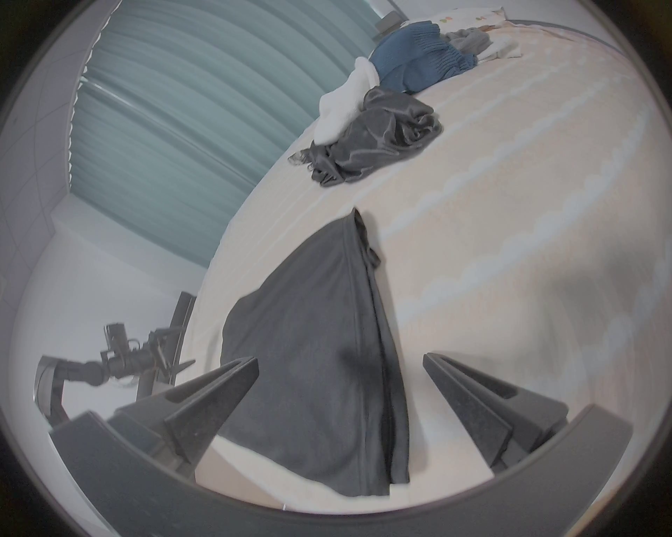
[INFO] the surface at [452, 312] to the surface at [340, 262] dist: 97mm
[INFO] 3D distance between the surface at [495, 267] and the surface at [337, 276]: 118mm
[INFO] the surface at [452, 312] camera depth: 96mm
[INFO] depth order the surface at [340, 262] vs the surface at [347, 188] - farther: The surface at [347, 188]
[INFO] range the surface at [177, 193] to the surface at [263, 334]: 2101mm
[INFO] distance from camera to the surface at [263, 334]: 206mm
